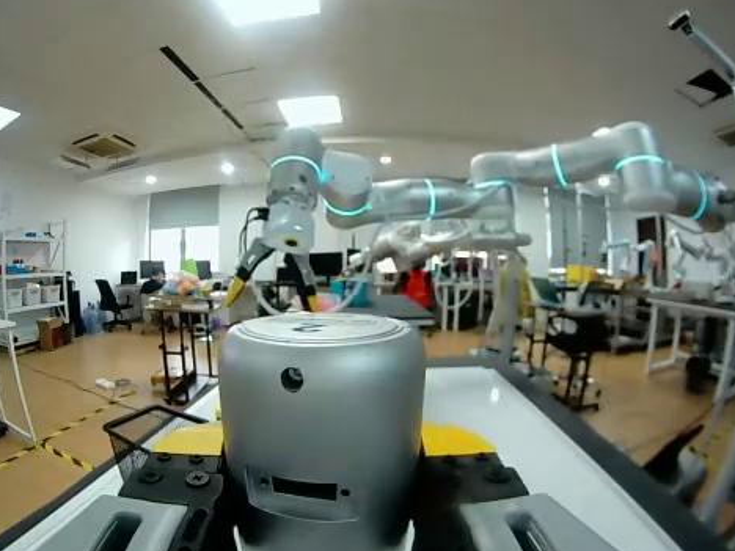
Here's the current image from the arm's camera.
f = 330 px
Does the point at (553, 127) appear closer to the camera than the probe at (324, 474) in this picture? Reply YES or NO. NO
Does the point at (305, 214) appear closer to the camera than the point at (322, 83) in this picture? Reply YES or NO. YES
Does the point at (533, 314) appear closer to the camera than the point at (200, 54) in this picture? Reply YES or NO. NO
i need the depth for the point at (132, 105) roughly 2.30 metres
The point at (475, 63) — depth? roughly 2.23 metres
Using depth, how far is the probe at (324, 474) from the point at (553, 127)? roughly 4.30 metres
